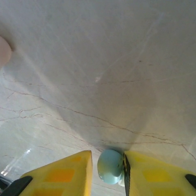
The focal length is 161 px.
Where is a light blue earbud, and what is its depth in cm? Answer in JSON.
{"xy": [110, 165], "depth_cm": 8.8}
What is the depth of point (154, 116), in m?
0.067
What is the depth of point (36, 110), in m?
0.103
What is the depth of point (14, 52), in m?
0.078
